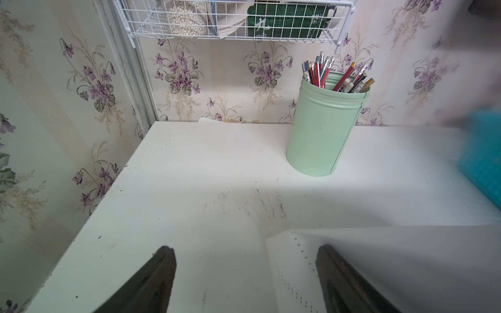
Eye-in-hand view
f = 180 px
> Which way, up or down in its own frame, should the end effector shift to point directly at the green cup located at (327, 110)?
up
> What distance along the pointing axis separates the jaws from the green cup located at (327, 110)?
approximately 20.0 centimetres
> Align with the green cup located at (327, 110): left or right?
right
